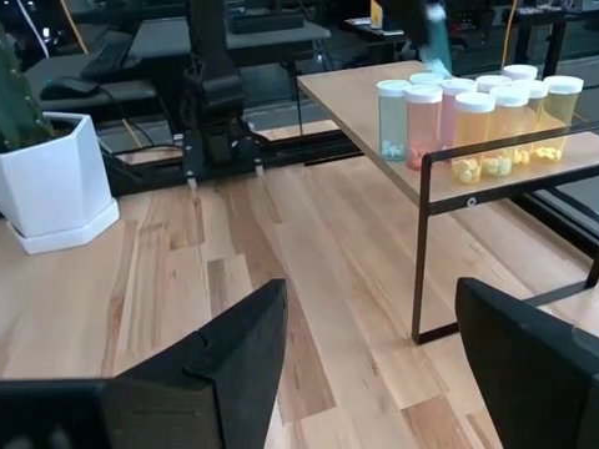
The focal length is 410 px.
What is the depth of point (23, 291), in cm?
44.4
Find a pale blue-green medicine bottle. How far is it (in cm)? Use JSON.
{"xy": [391, 87], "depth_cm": 31.0}
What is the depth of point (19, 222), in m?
0.476
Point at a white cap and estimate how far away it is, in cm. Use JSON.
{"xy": [563, 85], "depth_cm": 29.1}
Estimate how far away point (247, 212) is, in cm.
56.2
